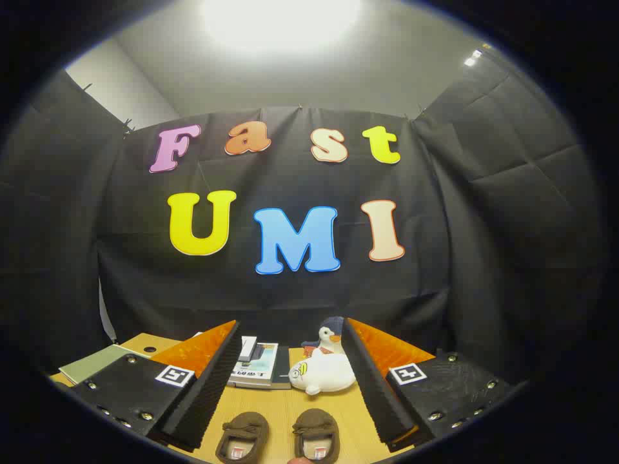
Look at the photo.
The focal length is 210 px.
the point at column 266, row 178 to the point at column 467, row 301 straight line (cm): 107.1
depth to the point at column 193, row 104 (cm): 200.5
true distance the point at column 309, row 140 to the point at column 193, row 104 (cm): 233.8
